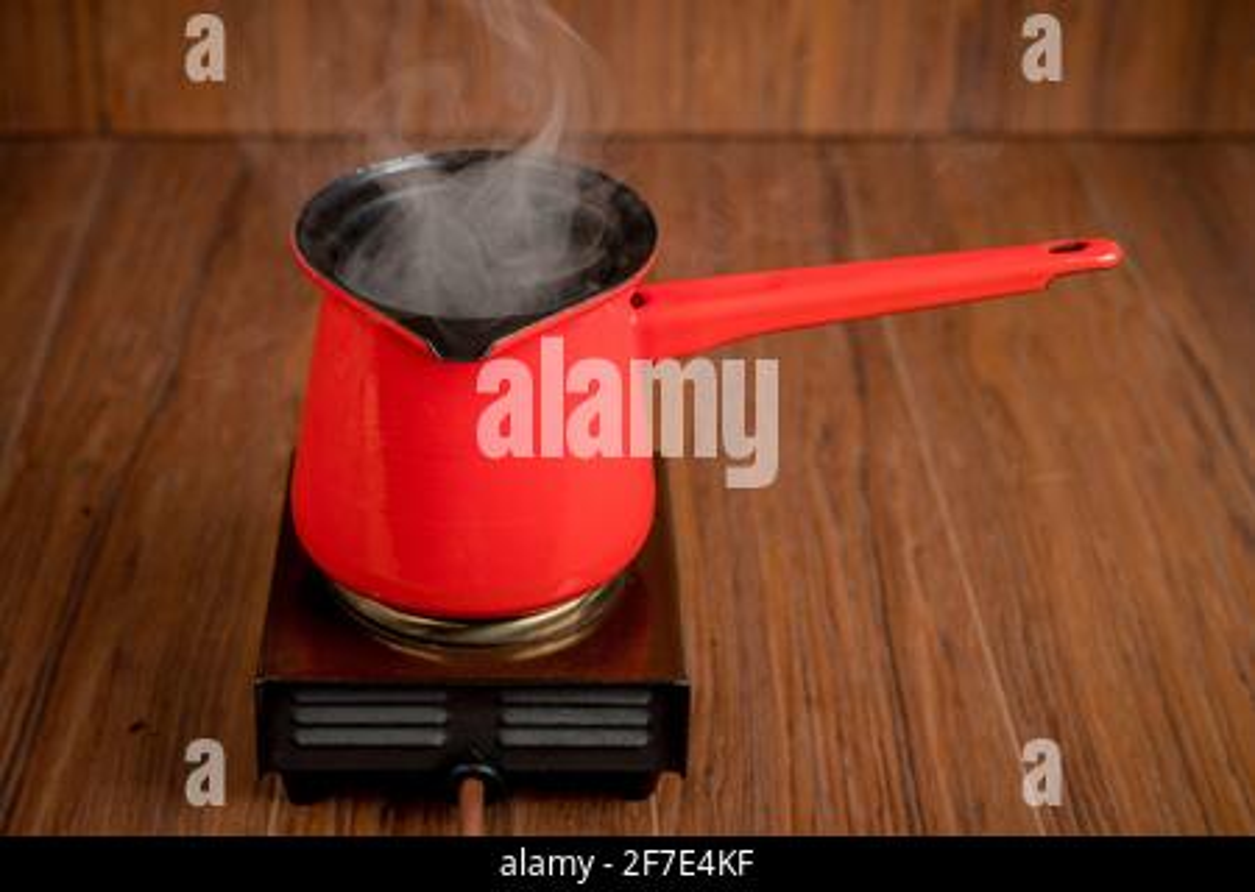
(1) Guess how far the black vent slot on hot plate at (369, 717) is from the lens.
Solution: 80 cm
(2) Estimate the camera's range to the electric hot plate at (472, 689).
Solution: 80 cm
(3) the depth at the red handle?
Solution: 80 cm
